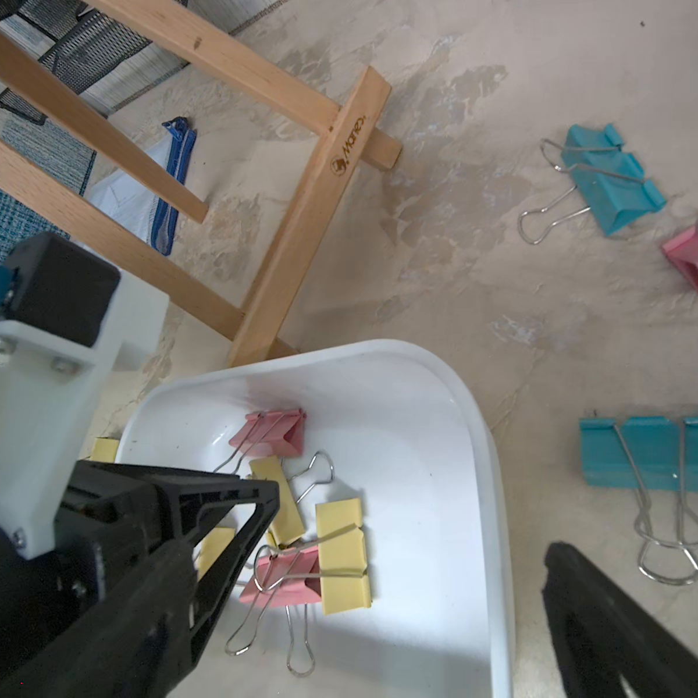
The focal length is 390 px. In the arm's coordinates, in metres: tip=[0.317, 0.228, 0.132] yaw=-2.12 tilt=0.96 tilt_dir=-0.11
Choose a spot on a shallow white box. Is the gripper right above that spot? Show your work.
Shallow white box: at (494, 484)
Where the gripper would land: (495, 541)
Offset right in the image: about 0.018 m
Offset up in the image: about 0.022 m
Image right, in the arm's axes = (cos(yaw), sin(yaw)) = (cos(-2.12), sin(-2.12)) = (-0.522, -0.853)
Image up, in the arm's axes = (-sin(yaw), cos(yaw)) = (0.853, -0.522)
Move = offset right * image right + offset up * image up = 0.018 * (-0.522, -0.853) + 0.022 * (0.853, -0.522) = (0.009, -0.027) m
Target = tip + move = (0.317, 0.228) + (0.009, -0.027) = (0.326, 0.201) m
Distance to move = sqrt(0.009^2 + (-0.027)^2) = 0.028 m
Lined up (within 0.02 m)? 0.028 >= 0.02, so no
